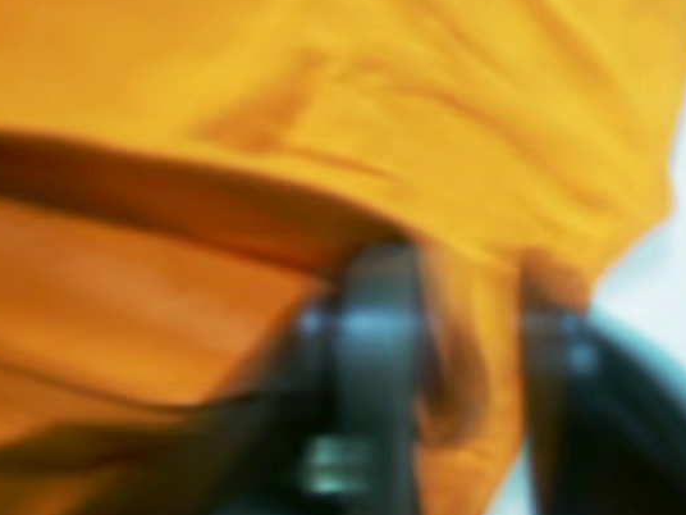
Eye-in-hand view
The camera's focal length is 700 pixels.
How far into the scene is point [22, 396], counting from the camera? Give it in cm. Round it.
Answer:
It's 14 cm away.
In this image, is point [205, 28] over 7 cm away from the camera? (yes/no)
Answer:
Yes
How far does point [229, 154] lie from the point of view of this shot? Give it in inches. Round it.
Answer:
Close to 6 in.
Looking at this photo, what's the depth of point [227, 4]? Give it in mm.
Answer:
Point [227, 4] sits about 164 mm away.
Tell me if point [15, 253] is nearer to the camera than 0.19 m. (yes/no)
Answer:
Yes
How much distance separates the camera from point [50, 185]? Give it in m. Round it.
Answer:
0.15 m, roughly.
